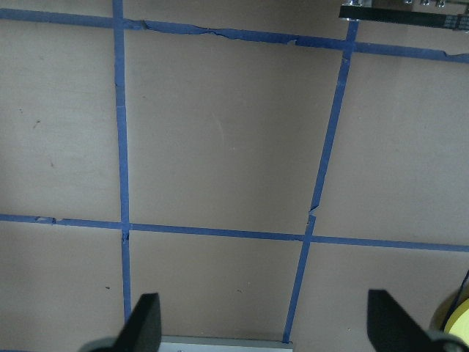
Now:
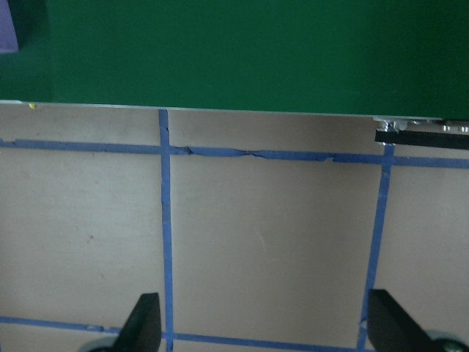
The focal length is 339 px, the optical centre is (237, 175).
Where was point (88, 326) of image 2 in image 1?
[38, 218]
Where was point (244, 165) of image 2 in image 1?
[204, 44]
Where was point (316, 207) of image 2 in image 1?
[276, 93]
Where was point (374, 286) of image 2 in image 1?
[326, 175]
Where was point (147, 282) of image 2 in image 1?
[101, 171]
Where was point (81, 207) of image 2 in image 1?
[25, 87]
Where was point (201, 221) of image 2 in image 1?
[157, 105]
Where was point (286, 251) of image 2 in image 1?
[244, 139]
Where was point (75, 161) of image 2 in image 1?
[15, 32]
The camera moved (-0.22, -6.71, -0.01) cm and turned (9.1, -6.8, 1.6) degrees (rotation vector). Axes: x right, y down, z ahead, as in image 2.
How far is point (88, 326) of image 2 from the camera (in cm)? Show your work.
Same point in image 1: (38, 218)
Lens distortion: small
Corrected for the turn = (38, 218) rotated by (-9.1, 6.8, -1.6) degrees = (85, 275)
Disparity in y = 275 - 326 = -51 px
Pixels from centre = 275 - 175 = 100 px
Depth = (focal length * move down - pixels from centre * move ahead) / disparity = (339 * (-6.71) - 100 * (-0.01)) / (-51) = (-2274.69 - (-1)) / (-51) = -2273.69 / (-51) = 44.6 cm
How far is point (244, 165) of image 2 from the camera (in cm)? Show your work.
Same point in image 1: (204, 44)
Lens distortion: small
Corrected for the turn = (204, 44) rotated by (-9.1, 6.8, -1.6) degrees = (242, 104)
Disparity in y = 104 - 165 = -61 px
Pixels from centre = 104 - 175 = -71 px
Depth = (focal length * move down - pixels from centre * move ahead) / disparity = (339 * (-6.71) - (-71) * (-0.01)) / (-61) = (-2274.69 - 0.71) / (-61) = -2275.4 / (-61) = 37.3 cm
